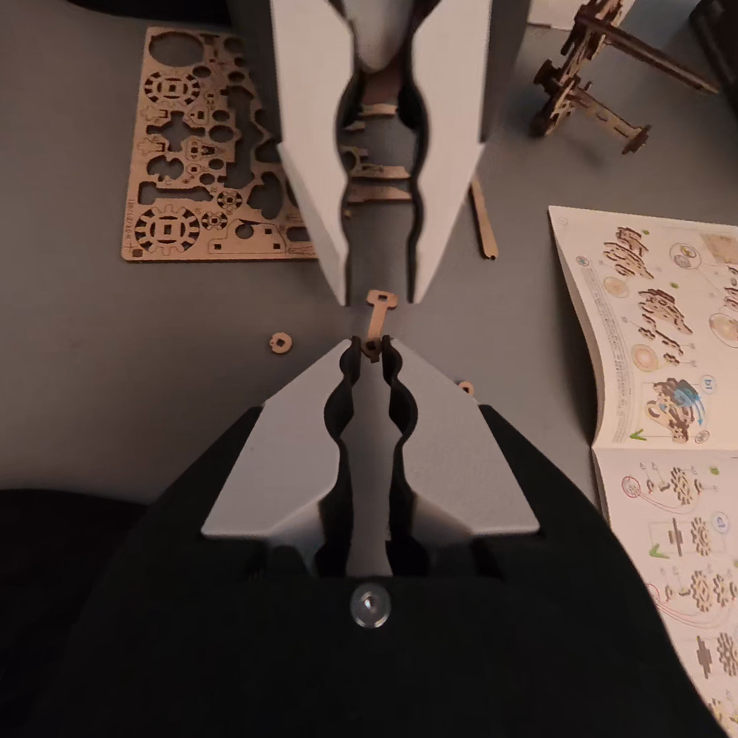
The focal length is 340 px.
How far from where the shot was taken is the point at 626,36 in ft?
0.531

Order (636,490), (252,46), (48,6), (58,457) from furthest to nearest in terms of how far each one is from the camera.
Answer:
1. (48,6)
2. (636,490)
3. (58,457)
4. (252,46)

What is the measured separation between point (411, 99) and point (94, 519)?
191 millimetres

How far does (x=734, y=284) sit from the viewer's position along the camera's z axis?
201mm

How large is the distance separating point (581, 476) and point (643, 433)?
1.56 inches

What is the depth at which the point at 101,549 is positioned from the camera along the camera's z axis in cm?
11.8

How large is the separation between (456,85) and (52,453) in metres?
0.209

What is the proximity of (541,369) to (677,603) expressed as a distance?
0.398 feet

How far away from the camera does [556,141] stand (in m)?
0.230

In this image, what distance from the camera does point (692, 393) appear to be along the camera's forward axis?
6.66 inches

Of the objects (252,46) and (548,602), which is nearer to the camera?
(548,602)

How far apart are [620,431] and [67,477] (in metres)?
0.251

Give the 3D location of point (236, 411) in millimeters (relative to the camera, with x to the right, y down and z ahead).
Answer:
(-60, 19, 155)

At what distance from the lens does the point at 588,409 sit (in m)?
0.177

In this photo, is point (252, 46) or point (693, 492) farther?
point (693, 492)

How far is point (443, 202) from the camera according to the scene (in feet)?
0.425

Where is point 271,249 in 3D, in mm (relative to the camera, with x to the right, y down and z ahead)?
(-51, -63, 177)

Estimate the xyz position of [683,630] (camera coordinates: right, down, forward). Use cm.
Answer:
(14.2, 11.8, 14.9)

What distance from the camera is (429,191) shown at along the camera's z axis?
0.418 feet

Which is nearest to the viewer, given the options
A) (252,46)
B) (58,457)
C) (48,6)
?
(252,46)

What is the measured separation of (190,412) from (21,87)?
0.211 metres

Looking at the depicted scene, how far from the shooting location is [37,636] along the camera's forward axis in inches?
4.30

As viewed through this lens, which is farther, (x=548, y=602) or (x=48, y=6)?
(x=48, y=6)
